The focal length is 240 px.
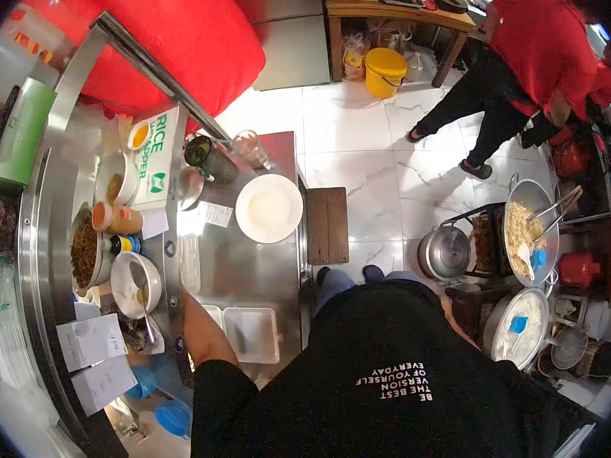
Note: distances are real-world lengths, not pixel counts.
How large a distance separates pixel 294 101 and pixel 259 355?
1.646m

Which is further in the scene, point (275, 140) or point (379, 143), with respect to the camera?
point (379, 143)

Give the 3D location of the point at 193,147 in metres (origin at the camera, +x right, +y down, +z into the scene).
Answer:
(-0.288, -0.209, 0.530)

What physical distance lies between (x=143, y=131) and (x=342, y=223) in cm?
96.5

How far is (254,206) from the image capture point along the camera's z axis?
676 millimetres

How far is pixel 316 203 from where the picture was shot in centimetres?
117.8

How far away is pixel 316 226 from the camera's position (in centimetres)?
117.6

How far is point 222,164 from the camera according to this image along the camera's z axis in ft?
2.236

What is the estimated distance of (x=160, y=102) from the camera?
0.444 metres

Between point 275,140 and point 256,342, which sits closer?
point 256,342

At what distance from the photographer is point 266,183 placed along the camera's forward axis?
668 mm

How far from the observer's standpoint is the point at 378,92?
4.684 ft

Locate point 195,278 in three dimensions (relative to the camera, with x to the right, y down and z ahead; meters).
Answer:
(-0.346, 0.156, 0.671)

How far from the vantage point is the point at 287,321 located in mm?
644

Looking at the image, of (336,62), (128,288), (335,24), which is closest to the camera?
(128,288)

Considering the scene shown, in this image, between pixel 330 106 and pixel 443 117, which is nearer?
pixel 443 117

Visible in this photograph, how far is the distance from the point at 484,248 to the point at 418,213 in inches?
20.82

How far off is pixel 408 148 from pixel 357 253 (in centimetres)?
79.3

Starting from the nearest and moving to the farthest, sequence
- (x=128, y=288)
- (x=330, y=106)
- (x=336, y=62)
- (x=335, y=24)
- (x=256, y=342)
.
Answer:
1. (x=128, y=288)
2. (x=256, y=342)
3. (x=335, y=24)
4. (x=336, y=62)
5. (x=330, y=106)

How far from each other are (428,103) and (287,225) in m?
1.601

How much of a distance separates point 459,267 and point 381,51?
58.70 inches

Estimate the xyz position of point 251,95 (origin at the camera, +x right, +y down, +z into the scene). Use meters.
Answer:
(-0.422, -1.055, 1.602)

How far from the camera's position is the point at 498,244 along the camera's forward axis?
2.758 feet
